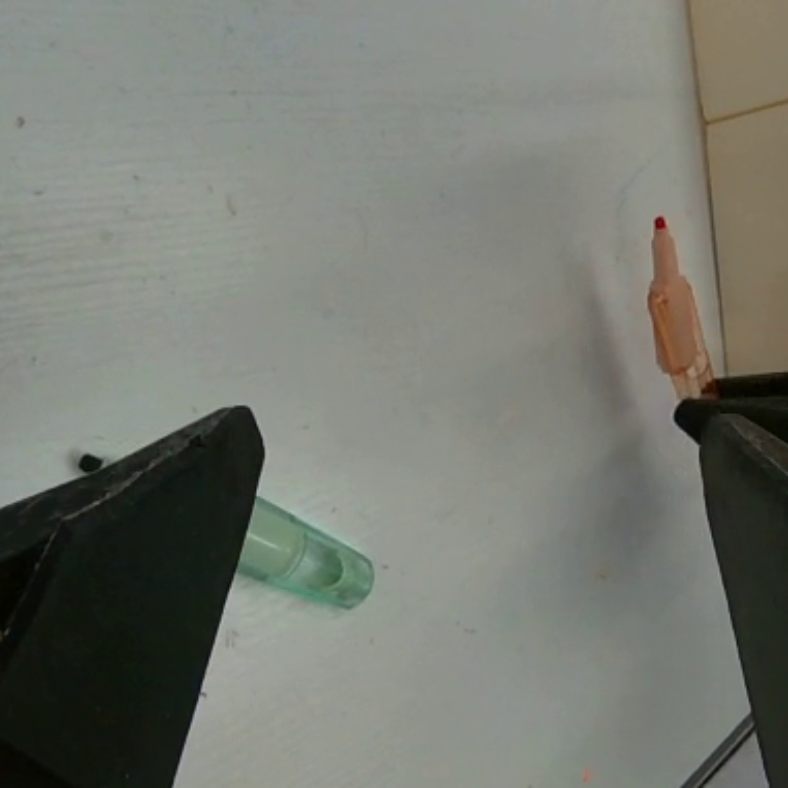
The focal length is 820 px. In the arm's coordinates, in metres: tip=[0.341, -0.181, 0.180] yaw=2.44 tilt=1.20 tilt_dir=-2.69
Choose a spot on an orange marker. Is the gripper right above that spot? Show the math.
Orange marker: pixel (679, 342)
Where the gripper would land: (139, 438)
Offset right in the image ≈ 0.231 m
Offset up in the image ≈ 0.047 m
Image right, in the arm's axes = (cos(yaw), sin(yaw)) = (cos(2.44), sin(2.44)) = (-0.764, 0.645)
Image up, in the arm's axes = (-sin(yaw), cos(yaw)) = (-0.645, -0.764)
Move = offset right * image right + offset up * image up = 0.231 * (-0.764, 0.645) + 0.047 * (-0.645, -0.764) = (-0.207, 0.113) m
Target = tip + move = (0.341, -0.181) + (-0.207, 0.113) = (0.134, -0.068) m
Length of the move = sqrt((-0.207)^2 + 0.113^2) = 0.236 m
Lined up (within 0.02 m)? 0.236 >= 0.02, so no
